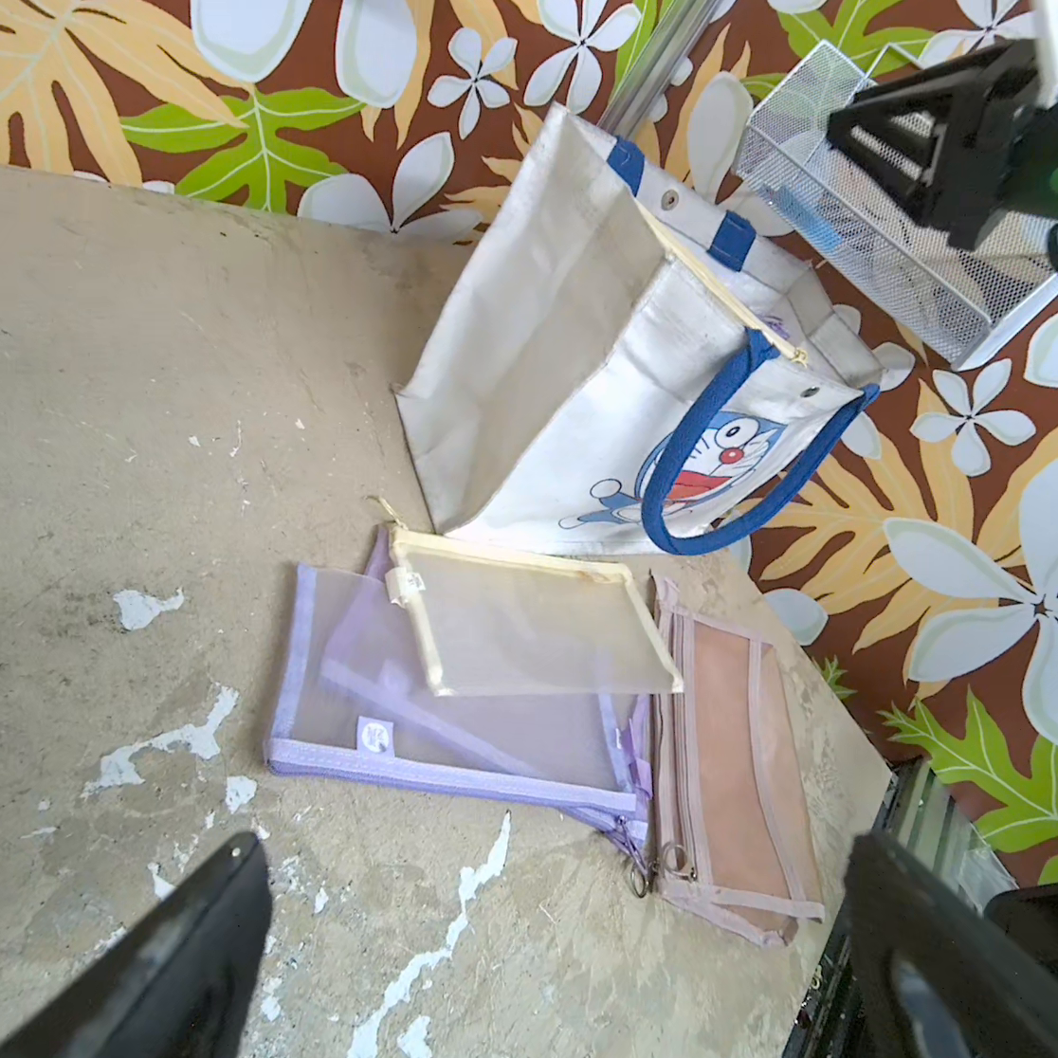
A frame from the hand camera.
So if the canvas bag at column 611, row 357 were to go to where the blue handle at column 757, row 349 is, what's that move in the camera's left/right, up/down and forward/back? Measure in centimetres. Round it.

right by 8 / up by 0 / back by 1

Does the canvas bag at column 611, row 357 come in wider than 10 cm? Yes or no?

Yes

